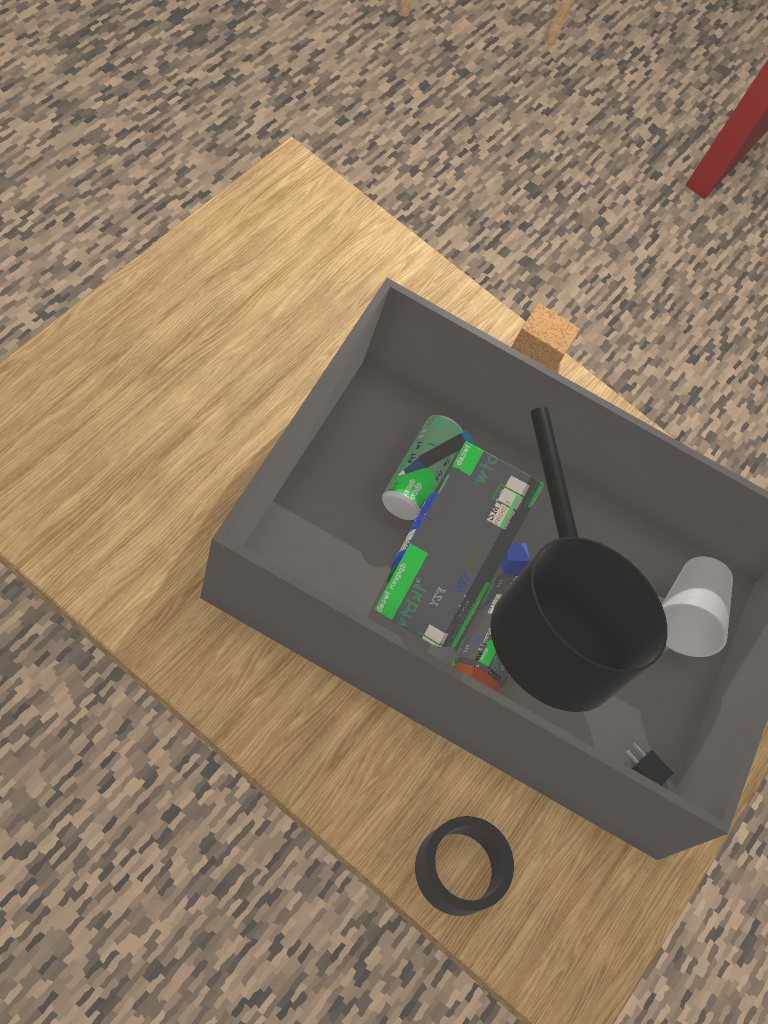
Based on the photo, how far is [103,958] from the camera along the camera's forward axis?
1.849 m

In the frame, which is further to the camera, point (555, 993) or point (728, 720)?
point (728, 720)

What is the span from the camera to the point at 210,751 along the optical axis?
2.023 m

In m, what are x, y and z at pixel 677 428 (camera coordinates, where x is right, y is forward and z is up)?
(0.636, 2.530, 0.181)

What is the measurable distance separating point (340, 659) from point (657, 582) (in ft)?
1.449

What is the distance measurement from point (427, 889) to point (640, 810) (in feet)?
0.786

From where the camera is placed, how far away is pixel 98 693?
79.69 inches

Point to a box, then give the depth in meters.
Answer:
(458, 546), 1.206 meters

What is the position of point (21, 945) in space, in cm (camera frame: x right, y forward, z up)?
(-56.9, 183.2, -68.0)

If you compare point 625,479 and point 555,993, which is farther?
point 625,479

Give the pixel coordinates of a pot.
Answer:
(577, 608)

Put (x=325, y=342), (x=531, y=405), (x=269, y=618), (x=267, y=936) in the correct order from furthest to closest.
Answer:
1. (x=267, y=936)
2. (x=325, y=342)
3. (x=531, y=405)
4. (x=269, y=618)

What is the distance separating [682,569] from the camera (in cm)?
143.7

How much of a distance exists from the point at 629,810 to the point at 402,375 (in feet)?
1.989

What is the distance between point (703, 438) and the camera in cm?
253.3

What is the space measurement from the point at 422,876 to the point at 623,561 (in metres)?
0.409

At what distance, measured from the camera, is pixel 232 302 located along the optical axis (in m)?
1.522

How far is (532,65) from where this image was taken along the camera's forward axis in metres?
2.910

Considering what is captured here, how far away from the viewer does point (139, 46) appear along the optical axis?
8.743 feet
